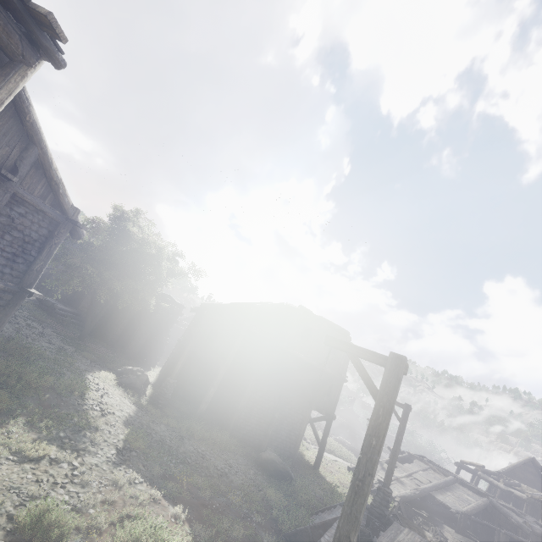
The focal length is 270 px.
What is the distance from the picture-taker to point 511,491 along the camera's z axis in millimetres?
25578

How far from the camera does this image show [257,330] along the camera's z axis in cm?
1962

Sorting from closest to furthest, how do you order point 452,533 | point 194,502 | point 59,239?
point 194,502 → point 59,239 → point 452,533

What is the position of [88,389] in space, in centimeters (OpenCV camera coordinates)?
(-832, 539, 1236)

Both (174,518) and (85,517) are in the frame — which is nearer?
(85,517)

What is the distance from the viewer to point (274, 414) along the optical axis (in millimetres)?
18844

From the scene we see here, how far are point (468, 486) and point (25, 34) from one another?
34.3 meters

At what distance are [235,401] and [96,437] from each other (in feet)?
33.4

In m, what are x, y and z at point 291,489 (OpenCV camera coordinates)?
(1.07, 11.33, 14.02)

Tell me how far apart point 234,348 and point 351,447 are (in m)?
38.9

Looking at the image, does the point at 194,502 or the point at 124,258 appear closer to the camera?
the point at 194,502

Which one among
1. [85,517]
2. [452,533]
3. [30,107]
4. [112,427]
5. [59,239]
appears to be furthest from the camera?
[452,533]

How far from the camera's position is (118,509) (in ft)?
24.6

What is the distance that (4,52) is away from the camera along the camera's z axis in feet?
18.4

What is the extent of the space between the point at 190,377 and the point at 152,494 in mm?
13428

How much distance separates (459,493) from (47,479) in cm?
2571

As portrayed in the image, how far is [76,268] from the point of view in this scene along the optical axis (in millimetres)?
18562

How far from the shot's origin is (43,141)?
8.61 metres

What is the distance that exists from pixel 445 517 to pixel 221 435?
1687 centimetres

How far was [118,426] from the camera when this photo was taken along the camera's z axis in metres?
11.8

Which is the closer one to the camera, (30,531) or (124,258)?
(30,531)

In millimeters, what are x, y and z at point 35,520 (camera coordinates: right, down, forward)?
(-5004, 5292, 5750)

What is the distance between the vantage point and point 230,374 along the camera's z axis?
23.0 meters
